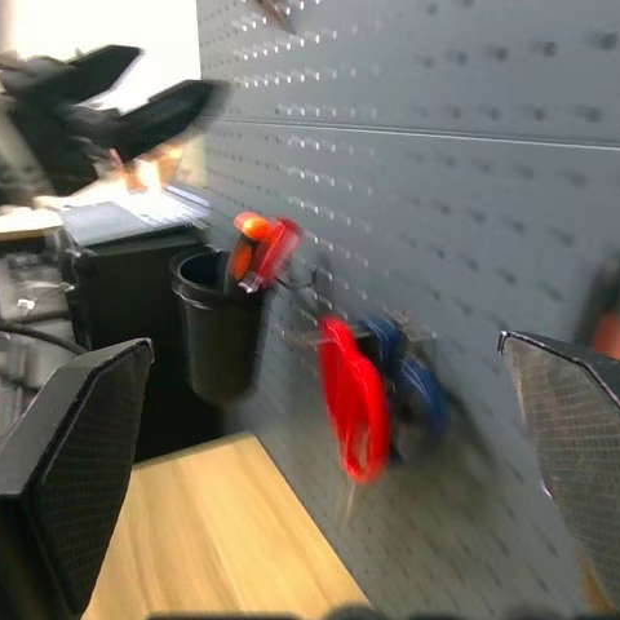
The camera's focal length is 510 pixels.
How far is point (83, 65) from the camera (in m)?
0.254
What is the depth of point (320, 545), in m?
0.503
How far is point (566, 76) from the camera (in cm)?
20.6
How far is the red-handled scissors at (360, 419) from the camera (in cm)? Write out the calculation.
Actual size ≈ 10.8 cm
Edges: (335, 318), (375, 477)
Apparent size = √((375 − 335)² + (477 − 318)²) = 164 px
Depth = focal length × actual size ÷ apparent size = 510 × 10.8 ÷ 164 = 33.6 cm
